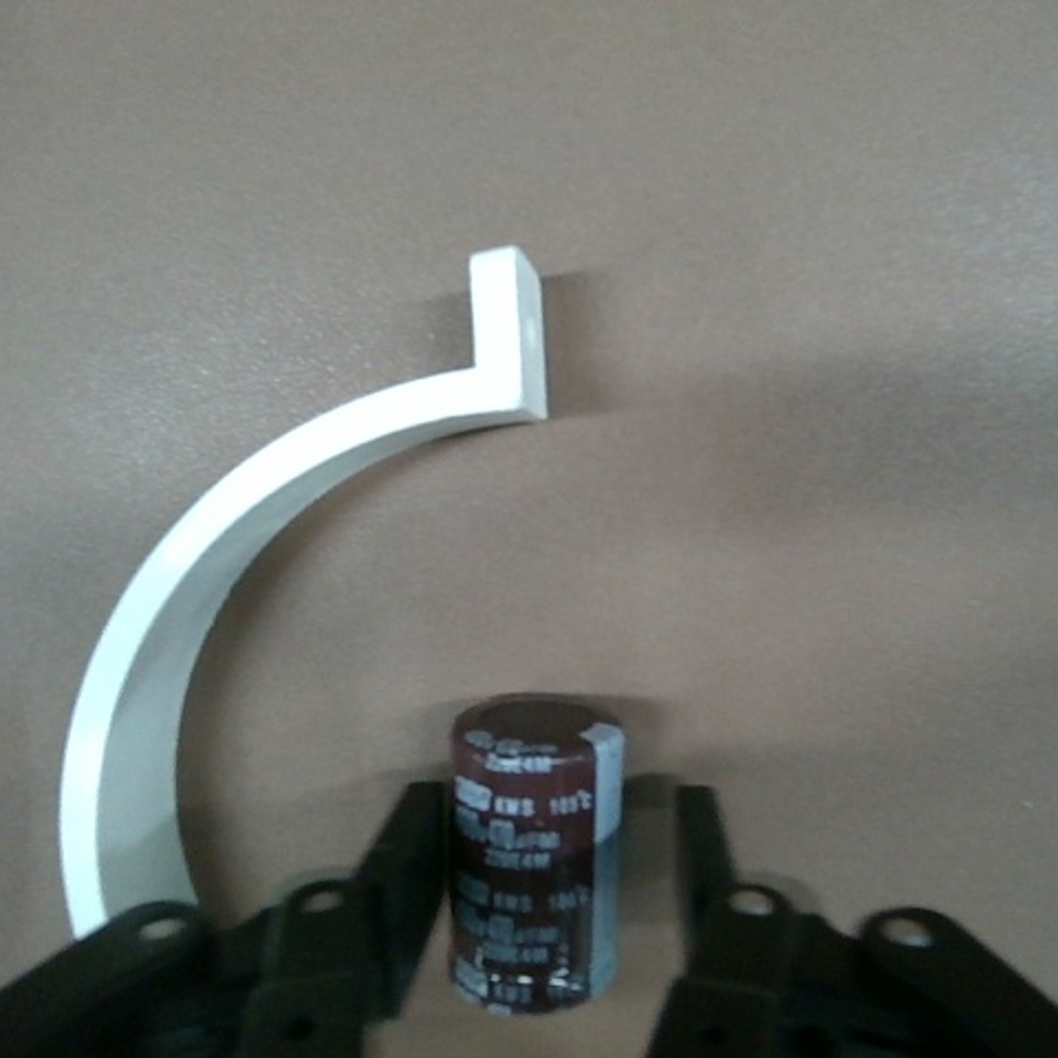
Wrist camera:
Prompt: Set the gripper width for the brown electrolytic capacitor near (538, 759): how wide is it? I need it in m. Just the number.
Response: 0.027

Prompt: Can u tell how long the brown electrolytic capacitor near (538, 759) is
I need it in m. Just the number.
Response: 0.052

